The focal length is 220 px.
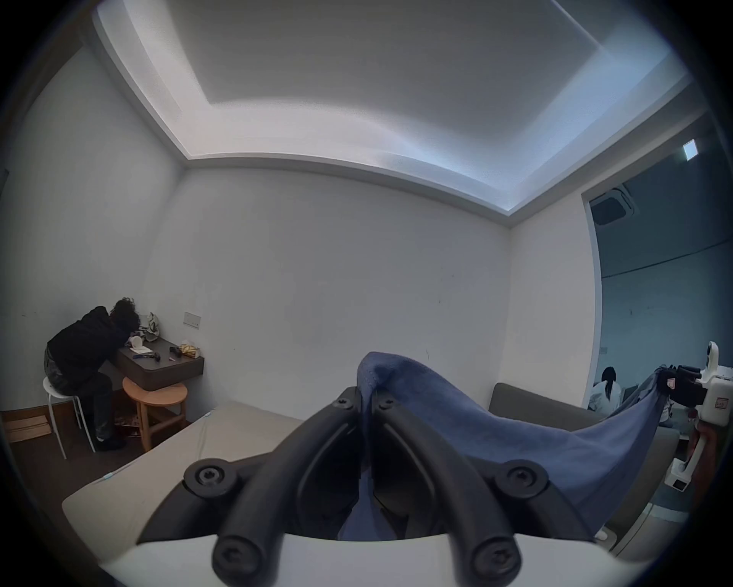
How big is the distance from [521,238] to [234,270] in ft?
7.631

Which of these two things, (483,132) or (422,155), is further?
(422,155)

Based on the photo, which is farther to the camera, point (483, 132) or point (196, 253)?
point (196, 253)

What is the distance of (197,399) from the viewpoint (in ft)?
4.074

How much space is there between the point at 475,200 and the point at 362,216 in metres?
0.937

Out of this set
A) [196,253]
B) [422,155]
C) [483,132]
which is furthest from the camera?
[422,155]

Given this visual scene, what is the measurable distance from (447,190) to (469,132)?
20.08 inches

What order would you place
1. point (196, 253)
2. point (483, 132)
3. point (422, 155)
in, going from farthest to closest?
point (422, 155) > point (196, 253) > point (483, 132)

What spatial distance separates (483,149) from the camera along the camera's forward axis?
4.356 feet

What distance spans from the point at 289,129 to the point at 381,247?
4.421 ft

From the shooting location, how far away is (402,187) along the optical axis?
158.1cm

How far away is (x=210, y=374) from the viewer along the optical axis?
1.287 metres

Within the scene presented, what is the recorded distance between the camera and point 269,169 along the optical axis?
1.529m

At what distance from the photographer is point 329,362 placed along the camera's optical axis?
4.581 ft

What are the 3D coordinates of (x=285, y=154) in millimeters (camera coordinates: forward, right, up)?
(1401, -635, 1097)

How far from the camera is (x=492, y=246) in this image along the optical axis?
164.6cm

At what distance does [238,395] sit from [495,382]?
6.571ft

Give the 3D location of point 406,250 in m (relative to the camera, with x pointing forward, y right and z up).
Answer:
(1.553, 0.291, 0.324)

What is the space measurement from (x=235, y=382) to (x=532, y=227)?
8.543 ft

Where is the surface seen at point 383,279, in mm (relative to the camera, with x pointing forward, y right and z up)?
(1507, 117, 106)

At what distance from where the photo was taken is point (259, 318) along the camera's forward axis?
1383 mm

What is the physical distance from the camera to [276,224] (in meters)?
1.477

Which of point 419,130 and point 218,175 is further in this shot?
point 218,175
